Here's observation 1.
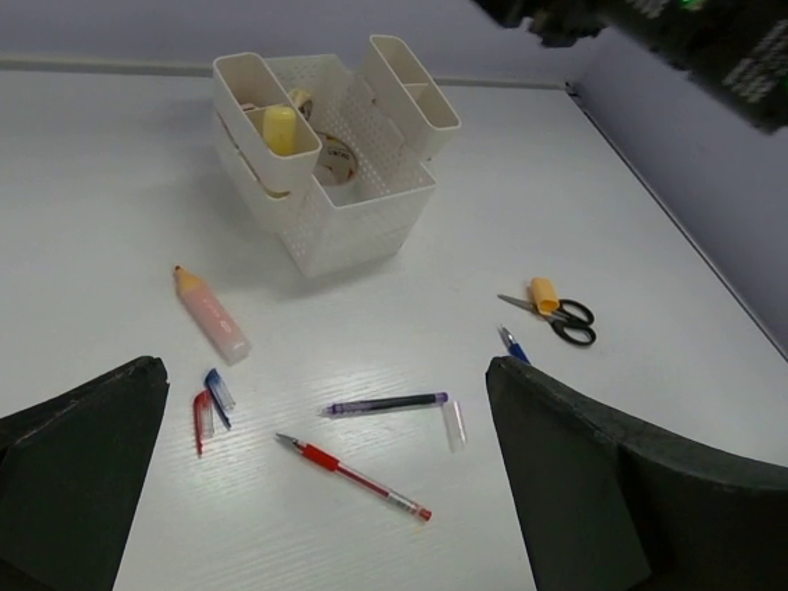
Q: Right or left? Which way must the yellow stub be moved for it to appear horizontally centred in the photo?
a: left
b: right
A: a
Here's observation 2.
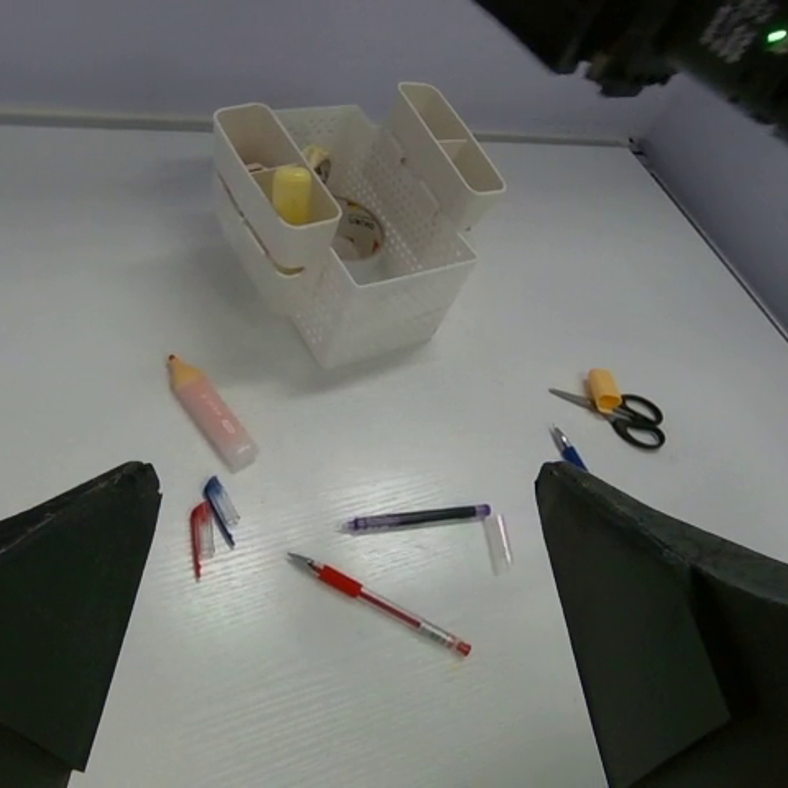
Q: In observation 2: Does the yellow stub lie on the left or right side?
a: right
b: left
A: a
